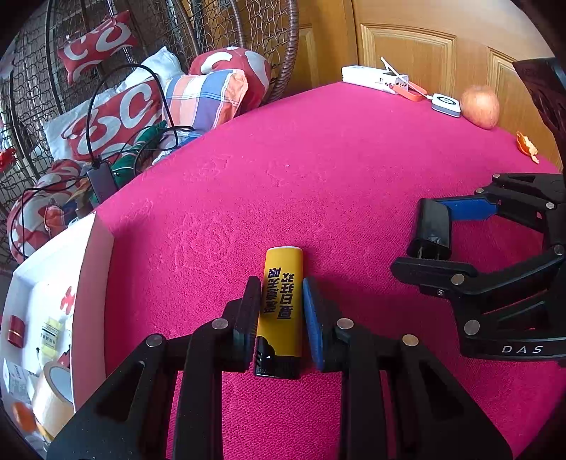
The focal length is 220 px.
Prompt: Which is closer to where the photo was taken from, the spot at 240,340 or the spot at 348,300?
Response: spot at 240,340

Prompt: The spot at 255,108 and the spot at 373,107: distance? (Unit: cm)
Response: 20.4

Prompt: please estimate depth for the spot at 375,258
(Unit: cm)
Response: 13.2

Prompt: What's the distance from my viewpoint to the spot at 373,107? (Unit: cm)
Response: 29.2

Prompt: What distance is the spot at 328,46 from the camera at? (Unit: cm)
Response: 41.3

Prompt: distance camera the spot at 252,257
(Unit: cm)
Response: 15.0

